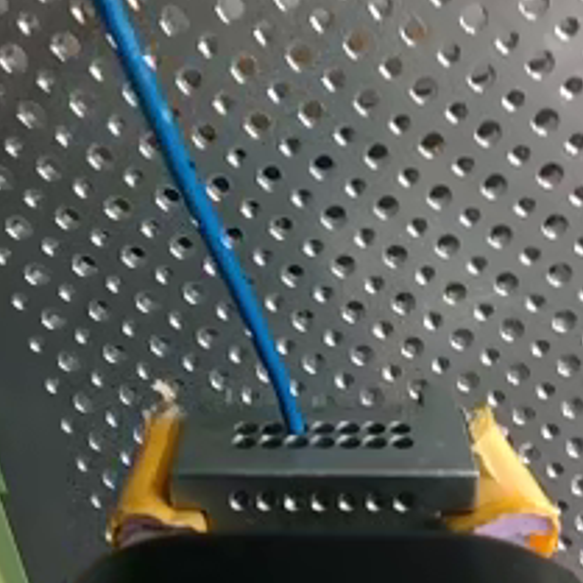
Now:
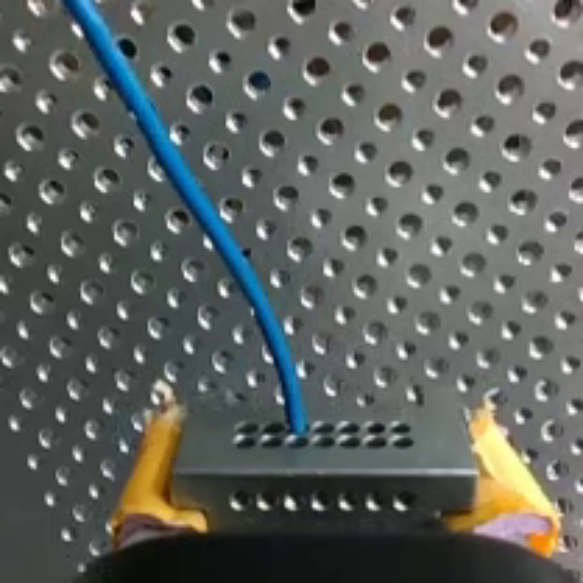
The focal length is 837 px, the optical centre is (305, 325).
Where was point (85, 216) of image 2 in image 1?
[172, 323]
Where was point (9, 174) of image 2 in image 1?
[110, 287]
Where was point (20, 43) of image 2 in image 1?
[129, 180]
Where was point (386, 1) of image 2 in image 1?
[445, 155]
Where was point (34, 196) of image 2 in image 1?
[130, 306]
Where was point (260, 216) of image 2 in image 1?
[327, 328]
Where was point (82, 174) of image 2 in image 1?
[173, 289]
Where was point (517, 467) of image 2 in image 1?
on the gripper
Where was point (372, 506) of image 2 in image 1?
moved
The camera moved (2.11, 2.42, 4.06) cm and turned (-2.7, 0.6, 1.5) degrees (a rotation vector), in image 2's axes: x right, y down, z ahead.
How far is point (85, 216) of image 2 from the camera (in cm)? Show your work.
In image 1: (172, 323)
Lens distortion: small
With the camera's turn undone = (172, 323) rotated by (2.7, -0.6, -1.5) degrees = (162, 287)
Shift in x = 162 - 85 = 77 px
Pixels from centre = 162 - 305 = -143 px
Depth = (focal length · move right - pixels from centre · move ahead) / shift = (837 · 2.11 - (-143) · 4.06) / 77 = (1766.07 - (-580.58)) / 77 = 2346.65 / 77 = 30.5 cm
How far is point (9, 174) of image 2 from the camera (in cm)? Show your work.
In image 1: (110, 287)
Lens distortion: small
With the camera's turn undone = (110, 287) rotated by (2.7, -0.6, -1.5) degrees = (99, 252)
Shift in x = 99 - 9 = 90 px
Pixels from centre = 99 - 305 = -206 px
Depth = (focal length · move right - pixels from centre · move ahead) / shift = (837 · 2.11 - (-206) · 4.06) / 90 = (1766.07 - (-836.36)) / 90 = 2602.43 / 90 = 28.9 cm
